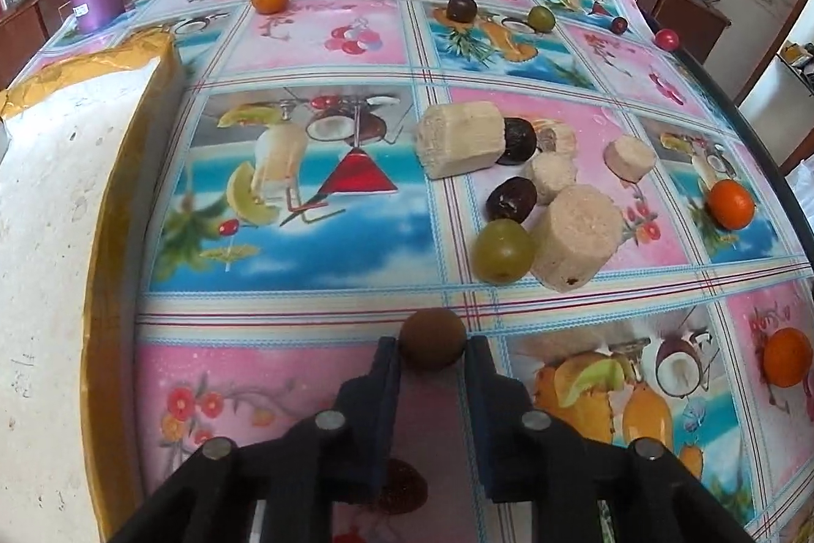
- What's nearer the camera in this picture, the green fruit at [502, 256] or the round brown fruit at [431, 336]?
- the round brown fruit
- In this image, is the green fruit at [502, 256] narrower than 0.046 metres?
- yes
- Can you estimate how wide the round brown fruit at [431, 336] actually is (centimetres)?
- 2.2 centimetres
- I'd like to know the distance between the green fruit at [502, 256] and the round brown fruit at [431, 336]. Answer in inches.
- 1.6 inches
